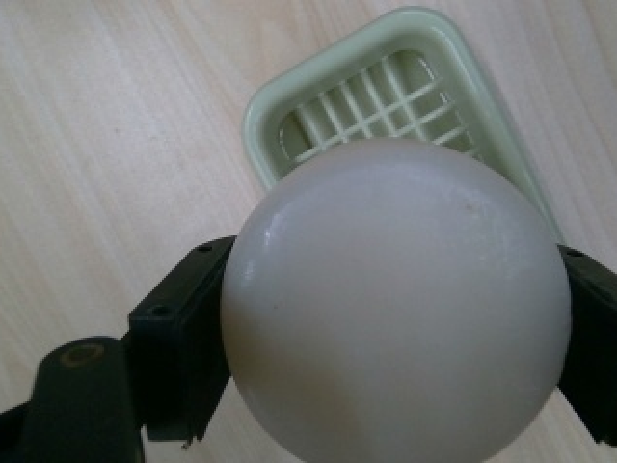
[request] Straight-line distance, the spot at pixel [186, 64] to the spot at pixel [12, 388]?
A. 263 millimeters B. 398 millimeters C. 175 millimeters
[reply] C.
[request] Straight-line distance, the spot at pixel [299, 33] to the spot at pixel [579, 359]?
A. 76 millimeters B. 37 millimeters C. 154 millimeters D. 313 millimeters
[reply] C.
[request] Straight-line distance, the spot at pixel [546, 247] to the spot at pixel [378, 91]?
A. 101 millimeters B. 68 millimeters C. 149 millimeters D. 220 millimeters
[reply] A.
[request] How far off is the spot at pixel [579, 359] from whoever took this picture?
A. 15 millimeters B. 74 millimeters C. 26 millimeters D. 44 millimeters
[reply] B.
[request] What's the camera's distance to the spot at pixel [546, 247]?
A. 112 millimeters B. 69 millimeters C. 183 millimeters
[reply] B.
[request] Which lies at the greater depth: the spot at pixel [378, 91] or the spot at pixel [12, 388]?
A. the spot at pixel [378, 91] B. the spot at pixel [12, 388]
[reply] B.
